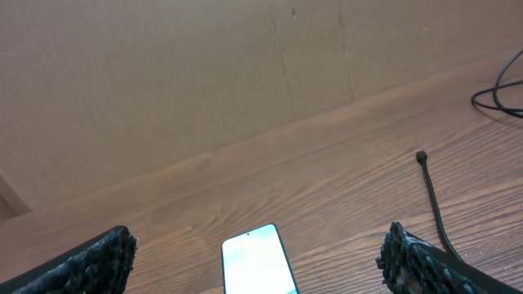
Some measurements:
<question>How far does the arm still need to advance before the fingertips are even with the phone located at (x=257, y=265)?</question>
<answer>Approx. 5.5 in.</answer>
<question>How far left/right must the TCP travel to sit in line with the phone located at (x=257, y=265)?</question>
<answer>Left 0.2 in.</answer>
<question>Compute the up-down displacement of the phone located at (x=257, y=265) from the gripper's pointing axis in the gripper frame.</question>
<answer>Down 7.1 in.</answer>
